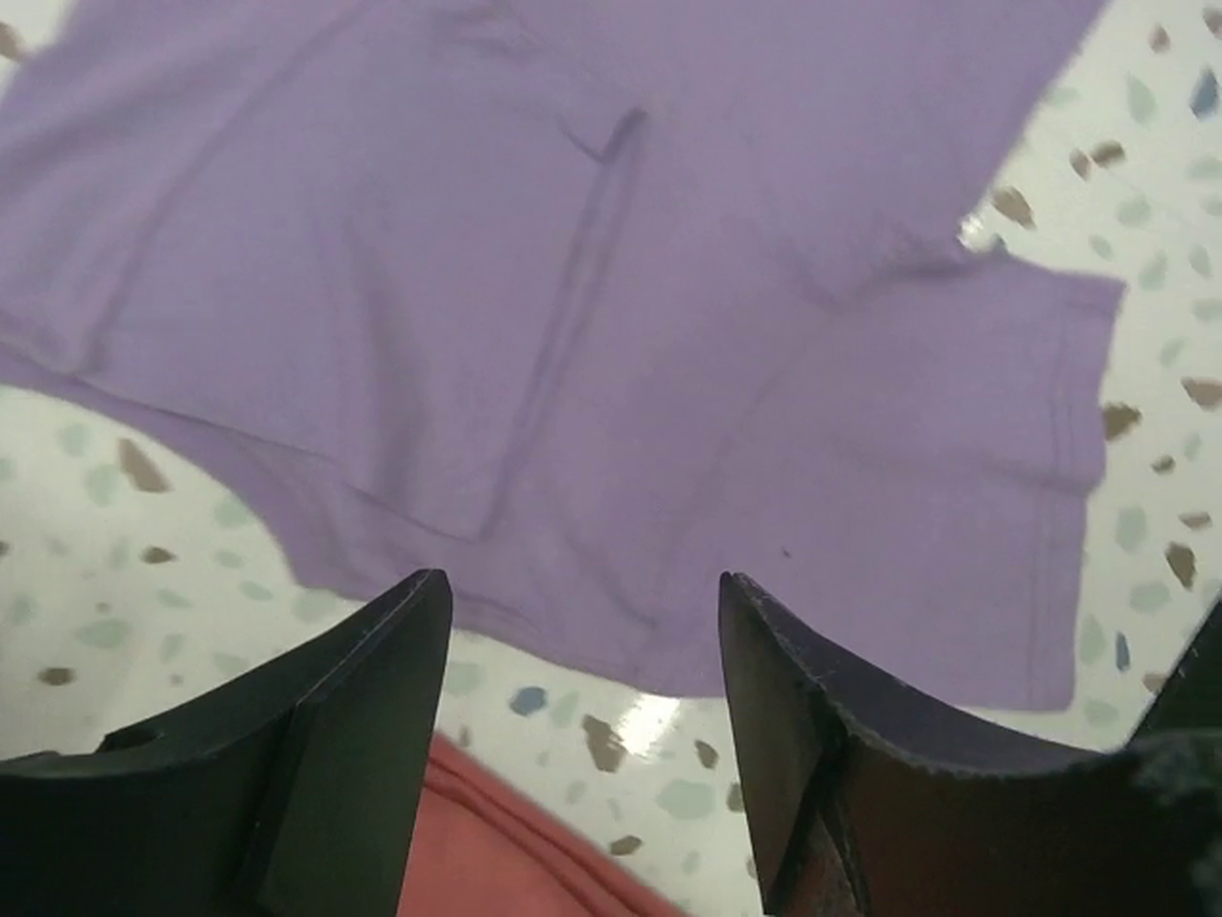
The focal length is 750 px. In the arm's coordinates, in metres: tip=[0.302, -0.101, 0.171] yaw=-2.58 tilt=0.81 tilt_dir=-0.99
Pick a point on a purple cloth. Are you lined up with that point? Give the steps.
Purple cloth: pixel (583, 306)
Going straight down, the gripper lands at: (602, 512)
Gap right in the picture ≈ -0.008 m
Gap up in the picture ≈ 0.084 m
Picture right, in the arm's axes = (cos(yaw), sin(yaw)) = (cos(-2.58), sin(-2.58)) = (-0.846, -0.533)
Picture up, in the arm's axes = (-sin(yaw), cos(yaw)) = (0.533, -0.846)
Move = gap right × picture right + gap up × picture up = -0.008 × (-0.846, -0.533) + 0.084 × (0.533, -0.846) = (0.052, -0.067) m
New position = tip + move = (0.302, -0.101) + (0.052, -0.067) = (0.354, -0.168) m
Distance to move = √(0.052² + (-0.067)²) = 0.085 m
Lined up (within 0.02 m)? 0.085 ≥ 0.02, so no
